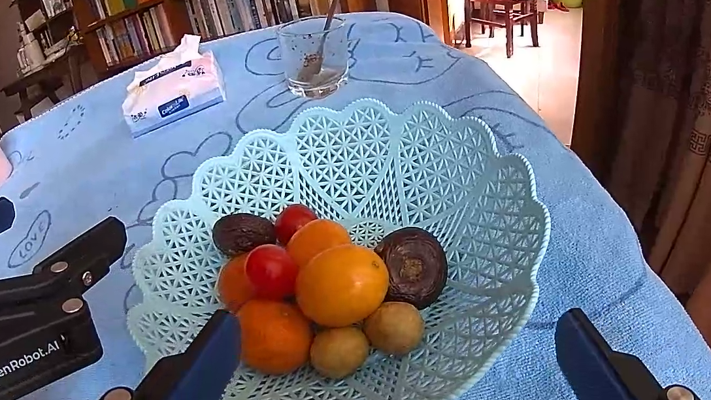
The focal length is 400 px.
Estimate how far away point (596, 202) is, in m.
0.211
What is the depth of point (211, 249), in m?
0.230
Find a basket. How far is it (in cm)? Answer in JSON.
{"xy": [375, 171], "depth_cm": 26.3}
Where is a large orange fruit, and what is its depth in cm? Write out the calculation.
Location: (342, 283)
Opposite edges: (325, 251), (359, 320)
Apparent size = √((359 - 325)² + (320 - 251)²) = 77 px
True size ≈ 3.4 cm
Distance = focal length · true size / apparent size = 400 · 3.4 / 77 = 17.7 cm
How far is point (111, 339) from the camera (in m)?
0.205
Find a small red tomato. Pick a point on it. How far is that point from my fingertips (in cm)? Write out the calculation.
Where the fingertips would meet: pixel (397, 313), depth ≈ 12.9 cm
Small red tomato: pixel (270, 265), depth ≈ 17.7 cm
Ahead = object depth - fingertip depth = 17.7 - 12.9 = 4.8 cm
Right of the fingertips ≈ -5.8 cm
Down from the fingertips ≈ -0.8 cm
Straight-line distance = √(ahead² + right² + down²) = √(4.8² + (-5.8)² + (-0.8)²) = 7.6 cm
